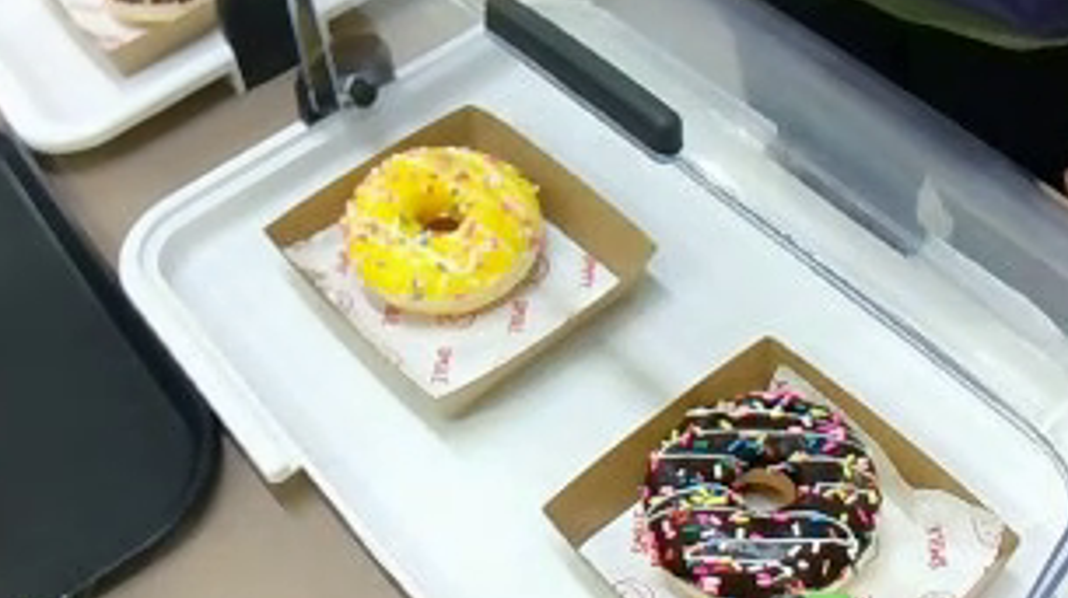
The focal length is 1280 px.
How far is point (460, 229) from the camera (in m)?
0.565
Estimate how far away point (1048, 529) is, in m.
0.455
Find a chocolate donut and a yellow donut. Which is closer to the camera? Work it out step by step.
Chocolate donut: pixel (765, 498), depth ≈ 47.6 cm
Yellow donut: pixel (446, 222), depth ≈ 58.2 cm
Depths: 47.6 < 58.2
Closer to the camera: chocolate donut
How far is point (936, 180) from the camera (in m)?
0.467
